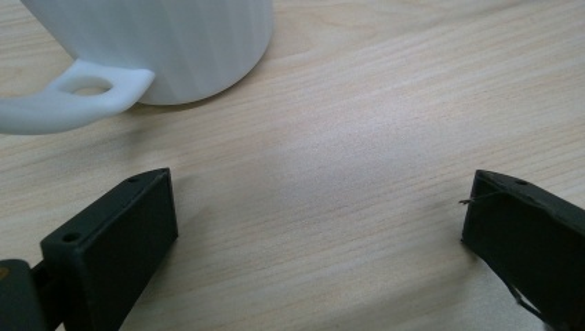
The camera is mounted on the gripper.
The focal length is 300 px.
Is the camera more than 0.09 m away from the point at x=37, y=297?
no

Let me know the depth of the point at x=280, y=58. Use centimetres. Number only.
13.2

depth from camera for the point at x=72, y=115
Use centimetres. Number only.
8.1

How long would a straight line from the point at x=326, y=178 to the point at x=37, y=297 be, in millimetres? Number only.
81

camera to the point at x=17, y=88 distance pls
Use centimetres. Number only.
12.7

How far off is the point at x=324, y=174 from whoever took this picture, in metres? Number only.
0.107

